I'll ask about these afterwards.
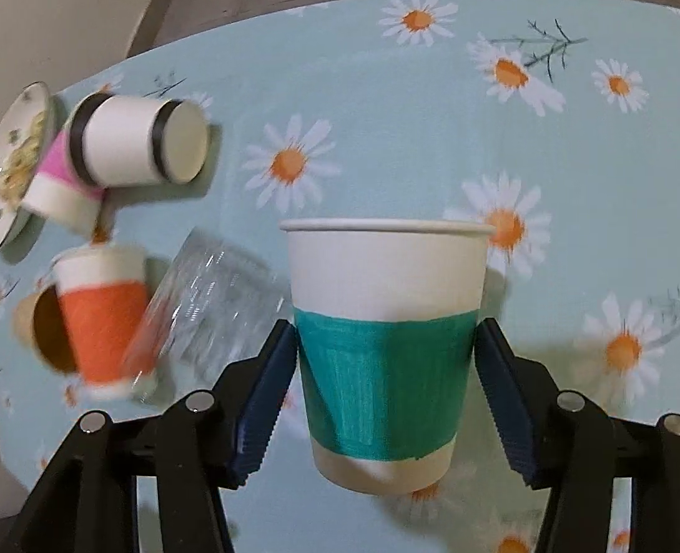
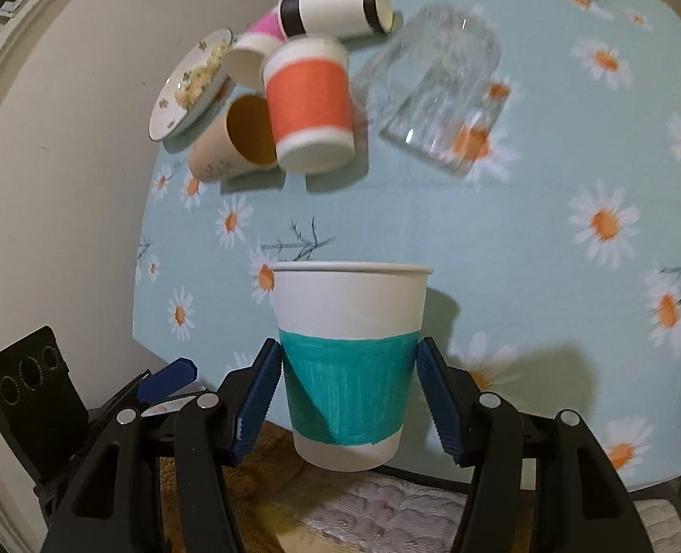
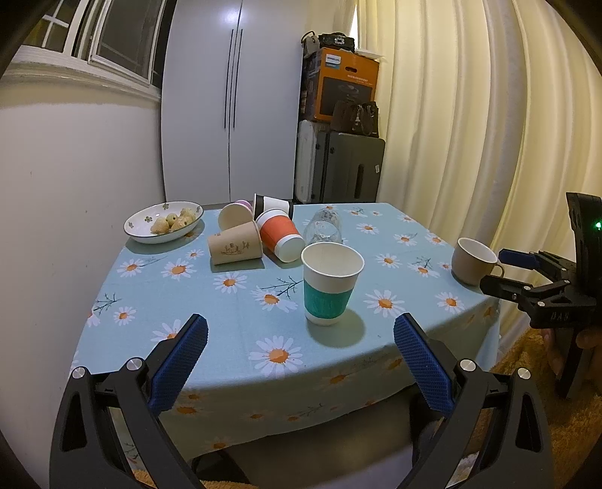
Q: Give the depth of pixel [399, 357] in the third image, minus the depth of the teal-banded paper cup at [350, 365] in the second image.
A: 20.2 cm
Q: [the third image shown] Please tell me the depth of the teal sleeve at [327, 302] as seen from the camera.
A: 27.3 cm
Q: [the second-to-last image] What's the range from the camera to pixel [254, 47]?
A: 19.6 cm
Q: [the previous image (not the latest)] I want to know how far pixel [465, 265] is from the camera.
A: 16.7 cm
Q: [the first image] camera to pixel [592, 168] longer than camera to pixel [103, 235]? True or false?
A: false
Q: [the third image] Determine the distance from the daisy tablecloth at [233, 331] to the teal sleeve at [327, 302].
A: 12.5 cm
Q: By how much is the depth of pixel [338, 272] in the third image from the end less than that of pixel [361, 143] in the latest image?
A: 115.7 cm
